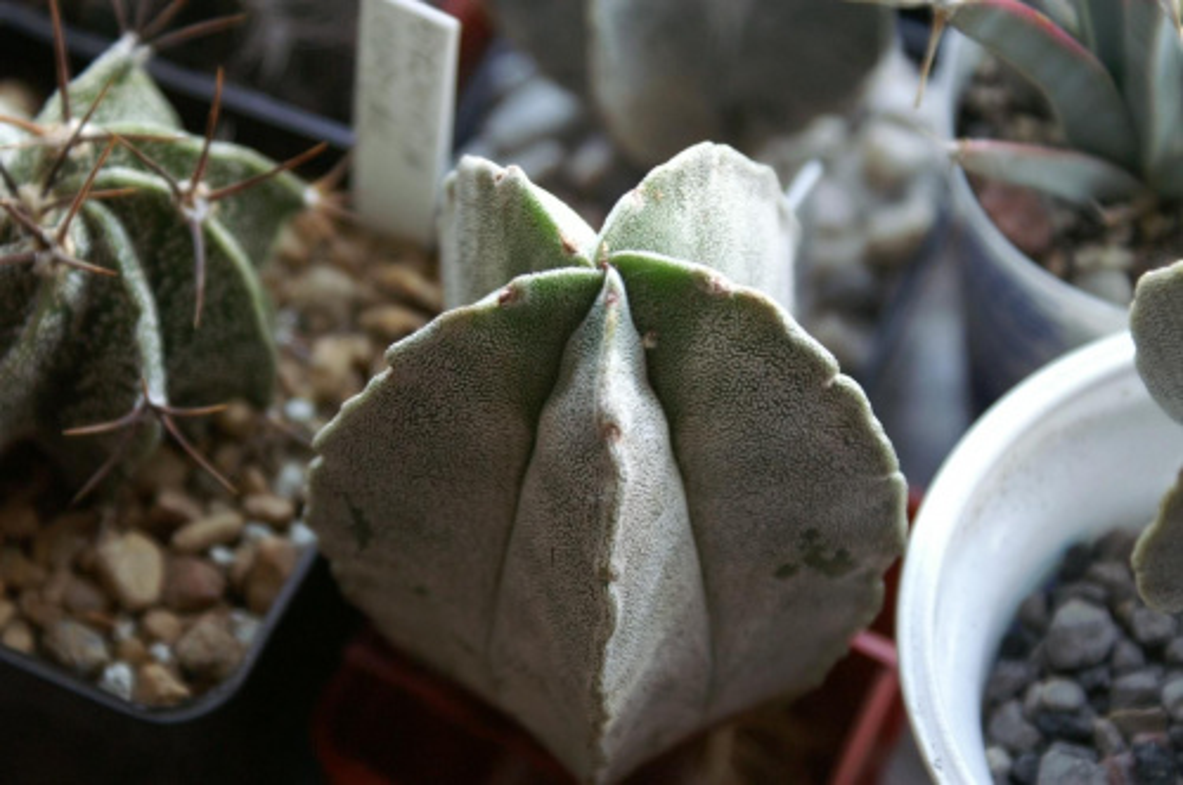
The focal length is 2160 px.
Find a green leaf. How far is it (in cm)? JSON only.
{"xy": [1049, 169], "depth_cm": 27.5}
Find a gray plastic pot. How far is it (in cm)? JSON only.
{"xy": [1011, 277], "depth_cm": 28.4}
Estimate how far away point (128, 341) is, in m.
0.254
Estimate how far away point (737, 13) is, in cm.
31.2
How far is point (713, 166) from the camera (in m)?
0.227
